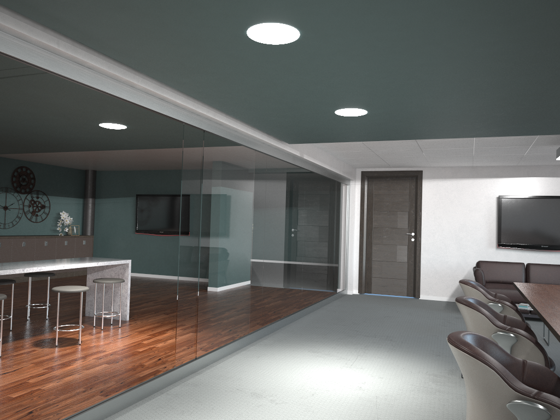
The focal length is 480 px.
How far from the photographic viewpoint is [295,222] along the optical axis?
19.2 feet

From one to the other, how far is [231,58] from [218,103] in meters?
1.01

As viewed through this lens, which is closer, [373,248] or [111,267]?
[111,267]

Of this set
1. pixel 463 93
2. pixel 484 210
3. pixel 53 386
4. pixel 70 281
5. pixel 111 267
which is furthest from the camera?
pixel 70 281

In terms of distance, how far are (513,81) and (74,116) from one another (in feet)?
11.2

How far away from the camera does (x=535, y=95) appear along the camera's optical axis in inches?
123

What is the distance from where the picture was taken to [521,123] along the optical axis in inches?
154

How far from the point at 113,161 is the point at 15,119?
451 centimetres

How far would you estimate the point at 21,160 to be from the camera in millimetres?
9058

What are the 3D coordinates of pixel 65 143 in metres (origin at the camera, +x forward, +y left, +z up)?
(5.65, 2.49, 0.78)

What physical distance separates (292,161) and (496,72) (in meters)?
3.18

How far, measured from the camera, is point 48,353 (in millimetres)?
4142

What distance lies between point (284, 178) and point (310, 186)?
0.97 meters

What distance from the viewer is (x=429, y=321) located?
611cm

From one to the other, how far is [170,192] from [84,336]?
5.40 m

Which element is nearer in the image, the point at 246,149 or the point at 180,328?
the point at 180,328

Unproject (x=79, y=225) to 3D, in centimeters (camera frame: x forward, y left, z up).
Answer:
(1042, 432, -32)

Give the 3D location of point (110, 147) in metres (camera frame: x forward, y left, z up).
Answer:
(5.88, 2.05, 0.76)

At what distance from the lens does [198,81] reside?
3.03 meters

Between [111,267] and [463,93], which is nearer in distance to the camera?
[463,93]

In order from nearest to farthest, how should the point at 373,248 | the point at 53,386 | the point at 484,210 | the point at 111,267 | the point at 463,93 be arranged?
the point at 463,93 → the point at 53,386 → the point at 111,267 → the point at 484,210 → the point at 373,248

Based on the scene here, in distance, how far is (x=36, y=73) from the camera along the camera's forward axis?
297 centimetres

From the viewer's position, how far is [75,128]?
15.5ft
